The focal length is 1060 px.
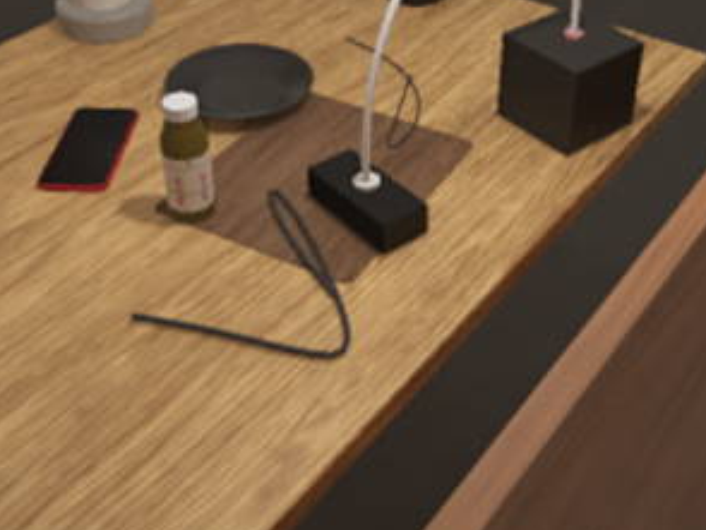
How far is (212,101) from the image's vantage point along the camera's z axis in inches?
46.71

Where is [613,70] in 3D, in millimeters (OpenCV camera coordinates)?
(269, -200, 1074)

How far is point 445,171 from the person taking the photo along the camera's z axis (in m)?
1.09

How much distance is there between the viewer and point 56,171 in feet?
3.55

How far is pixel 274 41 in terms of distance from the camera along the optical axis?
51.34 inches

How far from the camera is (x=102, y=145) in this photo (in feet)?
3.67

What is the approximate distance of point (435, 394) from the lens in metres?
2.04

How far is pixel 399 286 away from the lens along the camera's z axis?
3.136 feet

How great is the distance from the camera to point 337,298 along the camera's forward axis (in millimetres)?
934

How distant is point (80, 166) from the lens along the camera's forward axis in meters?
1.09
